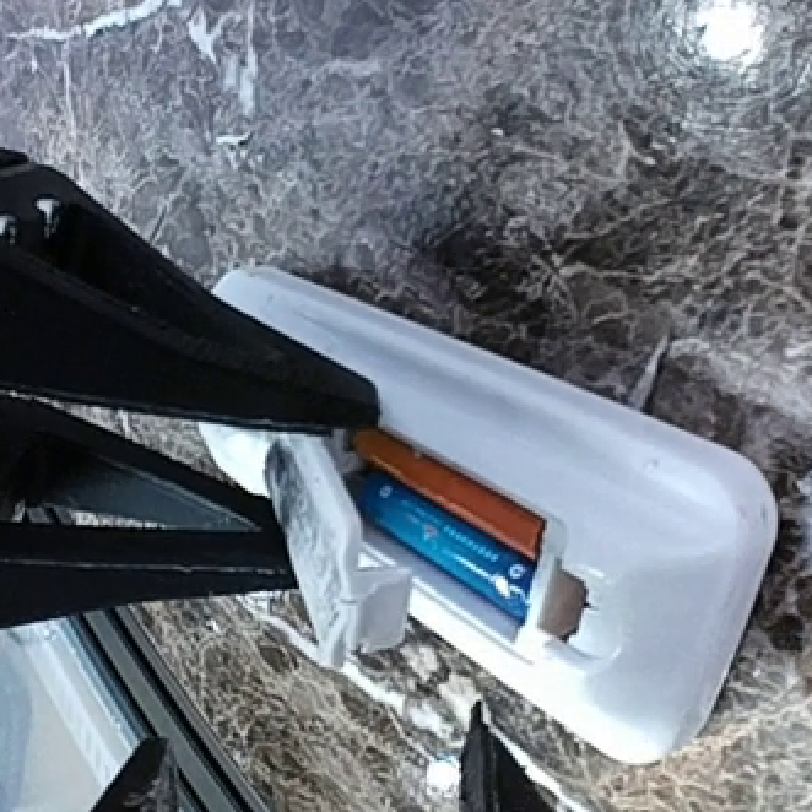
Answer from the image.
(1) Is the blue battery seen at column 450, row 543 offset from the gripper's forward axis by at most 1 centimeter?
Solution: no
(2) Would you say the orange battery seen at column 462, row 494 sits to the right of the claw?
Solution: yes
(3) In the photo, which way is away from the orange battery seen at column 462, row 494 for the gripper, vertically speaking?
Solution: down
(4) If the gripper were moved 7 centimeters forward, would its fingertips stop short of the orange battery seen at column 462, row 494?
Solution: no
